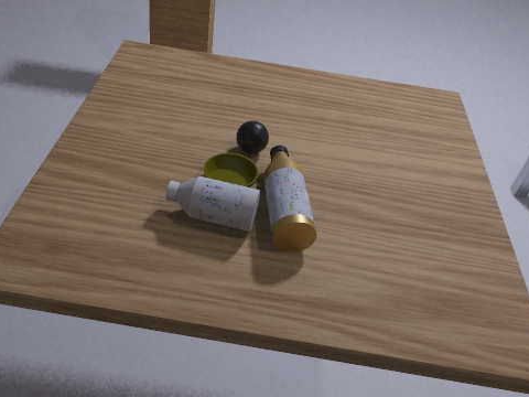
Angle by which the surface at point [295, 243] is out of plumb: 0 degrees
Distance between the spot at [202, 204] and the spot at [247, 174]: 14.6 centimeters
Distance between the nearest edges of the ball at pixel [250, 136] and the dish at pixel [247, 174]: 2.3 centimeters
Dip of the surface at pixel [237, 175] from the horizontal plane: 0 degrees
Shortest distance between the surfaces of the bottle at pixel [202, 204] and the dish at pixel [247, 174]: 1.1 centimeters
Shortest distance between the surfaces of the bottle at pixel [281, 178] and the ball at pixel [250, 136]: 2.2 centimeters
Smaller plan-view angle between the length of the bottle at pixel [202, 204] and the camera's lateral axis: 11 degrees
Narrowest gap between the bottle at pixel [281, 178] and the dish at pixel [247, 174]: 0.9 centimeters
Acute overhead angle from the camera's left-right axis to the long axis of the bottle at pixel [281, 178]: 84 degrees
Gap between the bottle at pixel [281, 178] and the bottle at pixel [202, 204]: 1.2 centimeters
